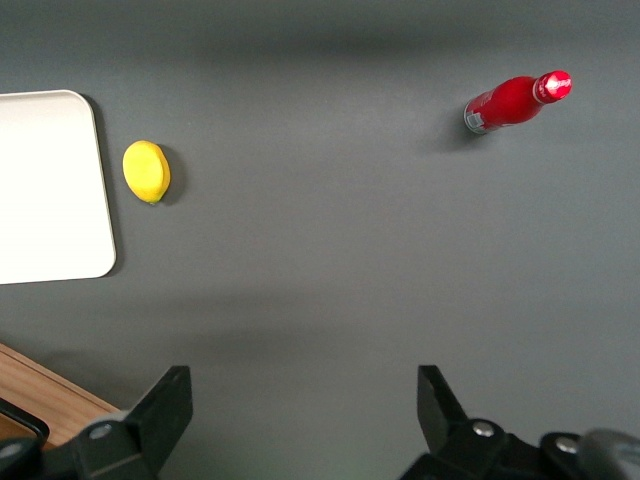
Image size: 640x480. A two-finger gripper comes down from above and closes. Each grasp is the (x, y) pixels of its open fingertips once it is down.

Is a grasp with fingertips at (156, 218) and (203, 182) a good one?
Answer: No

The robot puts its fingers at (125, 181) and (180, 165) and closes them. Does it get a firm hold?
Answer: Yes

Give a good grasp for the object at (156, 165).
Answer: [[122, 185], [183, 187]]

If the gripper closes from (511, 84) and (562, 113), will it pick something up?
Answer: Yes

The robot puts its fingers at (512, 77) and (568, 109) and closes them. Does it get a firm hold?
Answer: Yes

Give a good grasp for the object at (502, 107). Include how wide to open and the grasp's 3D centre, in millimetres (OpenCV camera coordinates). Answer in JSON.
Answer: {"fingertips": [[522, 70], [546, 120]], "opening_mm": 60, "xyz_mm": [224, -155, 408]}

